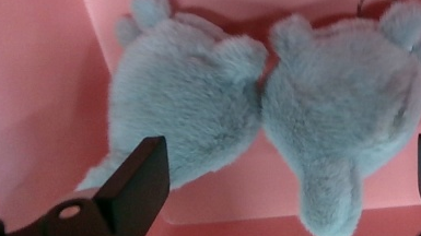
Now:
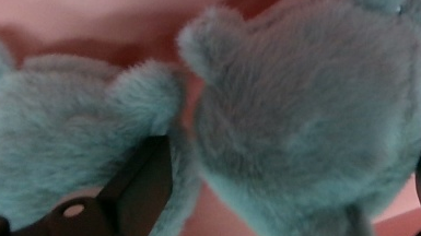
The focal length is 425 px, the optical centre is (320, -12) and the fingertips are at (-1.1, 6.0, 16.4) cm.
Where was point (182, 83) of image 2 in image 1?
[260, 57]
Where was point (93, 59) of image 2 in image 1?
[214, 24]
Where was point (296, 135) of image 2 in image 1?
[331, 103]
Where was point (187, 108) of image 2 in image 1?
[261, 74]
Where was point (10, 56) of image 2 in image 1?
[169, 8]
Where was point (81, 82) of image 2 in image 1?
[202, 37]
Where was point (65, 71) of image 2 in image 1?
[195, 27]
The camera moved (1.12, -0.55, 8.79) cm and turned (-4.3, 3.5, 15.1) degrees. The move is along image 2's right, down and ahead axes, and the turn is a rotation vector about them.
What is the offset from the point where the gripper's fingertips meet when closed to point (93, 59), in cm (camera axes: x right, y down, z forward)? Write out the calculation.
In image 1: (214, 24)
Lens distortion: small
Without the rotation = (214, 24) rotated by (4.3, -3.5, -15.1) degrees = (196, 23)
Disparity in x = 196 - 93 = 103 px
Pixels from centre = 196 - 320 = -124 px
Depth = (focal length * move right - pixels from centre * move ahead) / disparity = (425 * 1.12 - (-124) * 8.79) / 103 = (476 - (-1089.96)) / 103 = 1565.96 / 103 = 15.2 cm
Right of the camera = (x - centre x) * depth / focal length = (93 - 320) * 15.2 / 425 = -8.1 cm
Down from the camera = (y - centre y) * depth / focal length = (59 - (-12)) * 15.2 / 425 = 2.5 cm
Offset = (right, down, depth) - fingertips = (-8.1, 2.5, 15.2) - (-1.1, 6.0, 16.4) = (-7.0, -3.5, -1.2) cm
Between the fingers? no
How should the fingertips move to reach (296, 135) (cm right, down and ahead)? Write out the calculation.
In image 1: (331, 103)
Lens distortion: small
Without the rotation = (331, 103) rotated by (4.3, -3.5, -15.1) degrees = (330, 66)
Disparity in y = 66 - 135 = -69 px
Pixels from centre = 66 - (-12) = 78 px
Depth = (focal length * move down - pixels from centre * move ahead) / disparity = (425 * (-0.55) - 78 * 8.79) / (-69) = (-233.75 - 685.62) / (-69) = -919.37 / (-69) = 13.3 cm
Right of the camera = (x - centre x) * depth / focal length = (296 - 320) * 13.3 / 425 = -0.8 cm
Down from the camera = (y - centre y) * depth / focal length = (135 - (-12)) * 13.3 / 425 = 4.6 cm
Offset = (right, down, depth) - fingertips = (-0.8, 4.6, 13.3) - (-1.1, 6.0, 16.4) = (0.3, -1.4, -3.1) cm
Between the fingers? maybe
